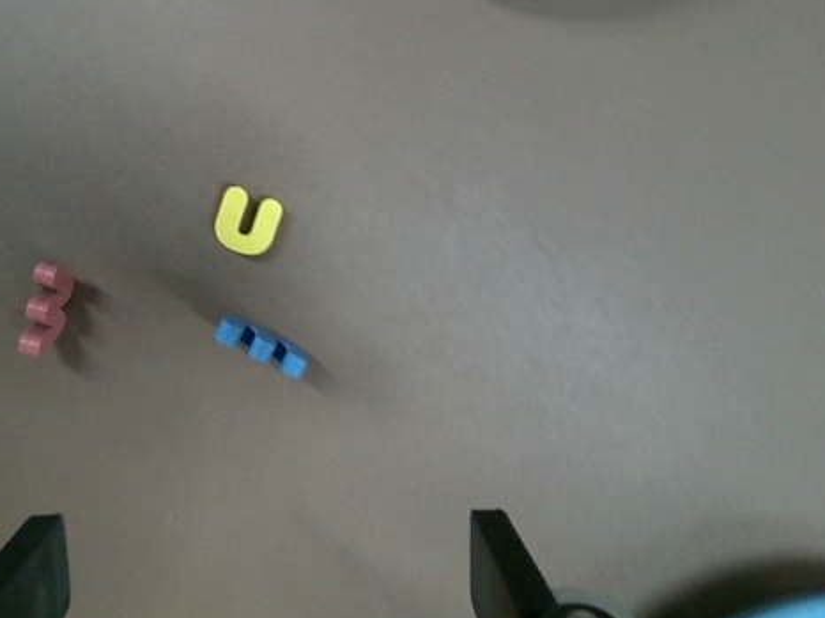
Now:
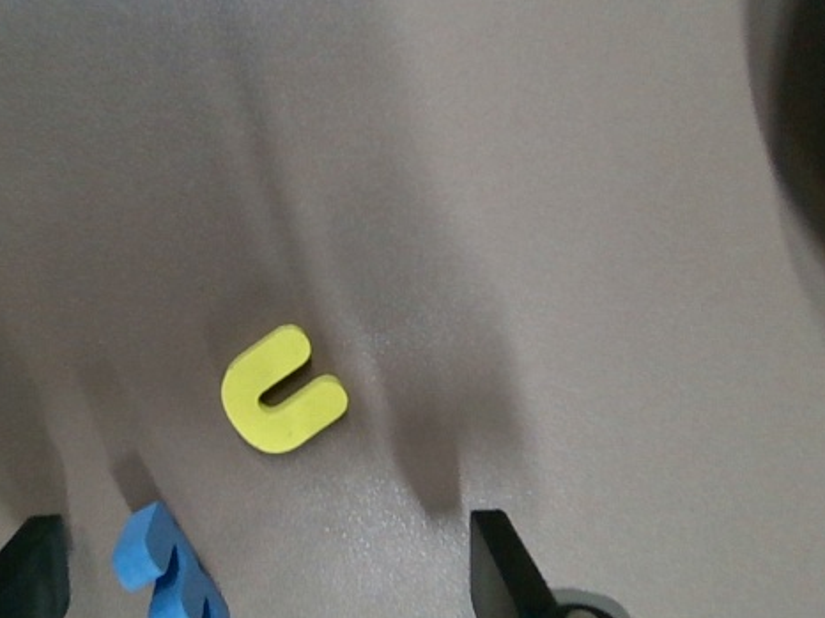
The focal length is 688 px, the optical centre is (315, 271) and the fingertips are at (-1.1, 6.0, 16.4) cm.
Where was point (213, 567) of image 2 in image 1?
[275, 329]
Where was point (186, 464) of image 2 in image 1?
[227, 286]
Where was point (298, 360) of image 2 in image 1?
[243, 200]
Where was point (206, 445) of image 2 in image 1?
[229, 272]
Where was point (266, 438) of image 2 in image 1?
[253, 247]
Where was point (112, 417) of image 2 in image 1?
[182, 289]
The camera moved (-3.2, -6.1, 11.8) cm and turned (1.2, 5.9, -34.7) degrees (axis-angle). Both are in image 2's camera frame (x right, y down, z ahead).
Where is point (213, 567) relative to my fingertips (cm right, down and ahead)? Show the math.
In image 1: (275, 329)
Lens distortion: small
Without the rotation = (275, 329) rotated by (-1.2, -5.9, 34.7) degrees = (177, 289)
Parallax in y = 289 - 567 = -278 px
Pixels from centre = 289 - 271 = 18 px
Depth = (focal length × move down - pixels from centre × move ahead) / parallax = (688 × (-6.1) - 18 × 11.8) / (-278) = (-4196.8 - 212.4) / (-278) = -4409.2 / (-278) = 15.9 cm
Right of the camera = (x - centre x) × depth / focal length = (213 - 315) × 15.9 / 688 = -2.4 cm
Down from the camera = (y - centre y) × depth / focal length = (567 - 271) × 15.9 / 688 = 6.8 cm
Offset = (right, down, depth) - fingertips = (-2.4, 6.8, 15.9) - (-1.1, 6.0, 16.4) = (-1.3, 0.8, -0.5) cm
Between the fingers? yes
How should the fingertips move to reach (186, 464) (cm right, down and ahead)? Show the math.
In image 1: (227, 286)
Lens distortion: small
Without the rotation = (227, 286) rotated by (-1.2, -5.9, 34.7) degrees = (161, 225)
Parallax in y = 225 - 464 = -239 px
Pixels from centre = 225 - 271 = -46 px
Depth = (focal length × move down - pixels from centre × move ahead) / parallax = (688 × (-6.1) - (-46) × 11.8) / (-239) = (-4196.8 - (-542.8)) / (-239) = -3654 / (-239) = 15.3 cm
Right of the camera = (x - centre x) × depth / focal length = (186 - 315) × 15.3 / 688 = -2.9 cm
Down from the camera = (y - centre y) × depth / focal length = (464 - 271) × 15.3 / 688 = 4.3 cm
Offset = (right, down, depth) - fingertips = (-2.9, 4.3, 15.3) - (-1.1, 6.0, 16.4) = (-1.8, -1.7, -1.1) cm
Between the fingers? maybe
